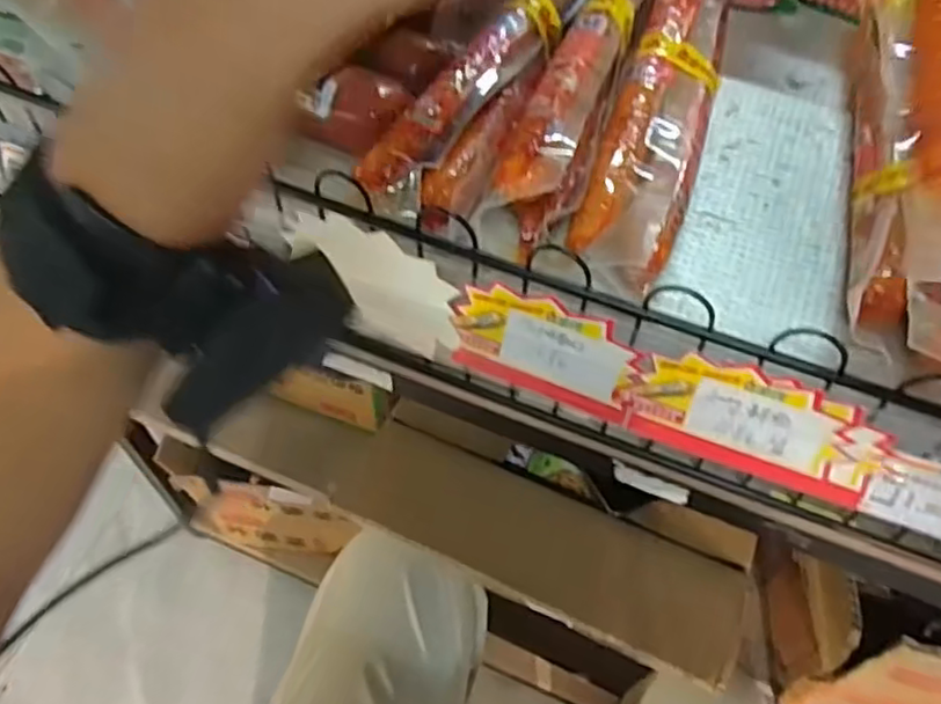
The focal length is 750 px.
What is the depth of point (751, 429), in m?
0.367
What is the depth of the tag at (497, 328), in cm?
39.7
